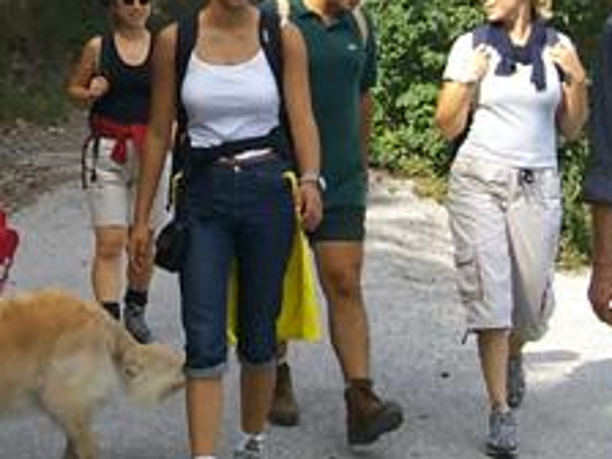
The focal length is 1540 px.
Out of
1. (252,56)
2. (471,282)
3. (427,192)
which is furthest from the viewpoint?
(427,192)

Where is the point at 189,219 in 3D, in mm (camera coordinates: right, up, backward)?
(-386, 31, -5134)

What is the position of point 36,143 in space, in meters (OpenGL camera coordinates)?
(-2.75, 0.87, -15.63)

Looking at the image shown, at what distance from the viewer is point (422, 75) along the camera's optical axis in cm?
1427

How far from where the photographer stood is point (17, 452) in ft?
19.7

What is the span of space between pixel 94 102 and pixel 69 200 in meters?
5.02

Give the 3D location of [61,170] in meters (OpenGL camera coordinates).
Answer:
(-2.19, 0.52, -13.70)

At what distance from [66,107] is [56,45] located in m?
1.94

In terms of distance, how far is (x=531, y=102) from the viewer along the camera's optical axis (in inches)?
242

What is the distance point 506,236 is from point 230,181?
1525 mm

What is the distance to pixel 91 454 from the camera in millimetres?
5559

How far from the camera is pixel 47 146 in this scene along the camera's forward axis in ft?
50.7

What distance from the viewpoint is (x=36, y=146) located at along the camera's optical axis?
15.4 m

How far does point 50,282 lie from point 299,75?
4539 mm

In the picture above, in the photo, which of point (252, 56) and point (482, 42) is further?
point (482, 42)

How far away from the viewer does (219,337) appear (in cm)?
514

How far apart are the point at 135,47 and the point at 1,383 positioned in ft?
8.20

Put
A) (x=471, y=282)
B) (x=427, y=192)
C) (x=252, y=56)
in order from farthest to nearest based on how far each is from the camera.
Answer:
(x=427, y=192) > (x=471, y=282) > (x=252, y=56)

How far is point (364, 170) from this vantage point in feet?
19.6

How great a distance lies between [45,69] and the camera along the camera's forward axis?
761 inches

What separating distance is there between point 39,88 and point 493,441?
13413mm

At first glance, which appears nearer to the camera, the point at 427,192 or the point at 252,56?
the point at 252,56
